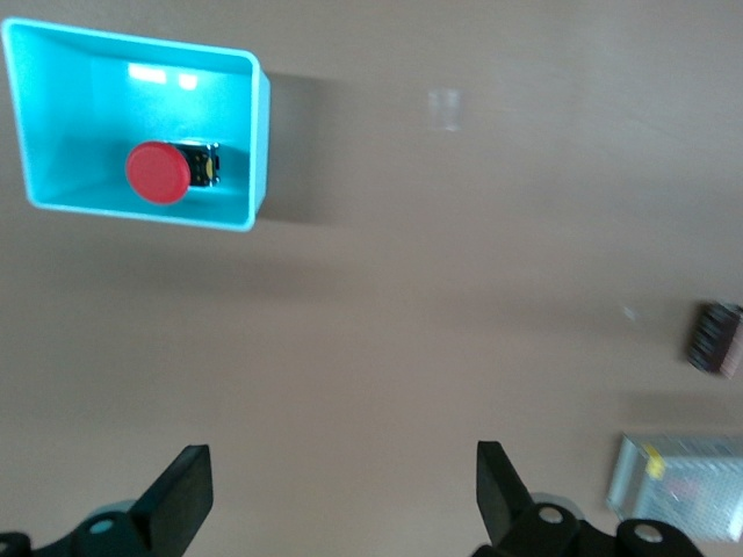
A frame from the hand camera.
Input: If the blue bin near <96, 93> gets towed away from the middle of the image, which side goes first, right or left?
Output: left
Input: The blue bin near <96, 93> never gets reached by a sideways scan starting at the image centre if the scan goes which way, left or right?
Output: right
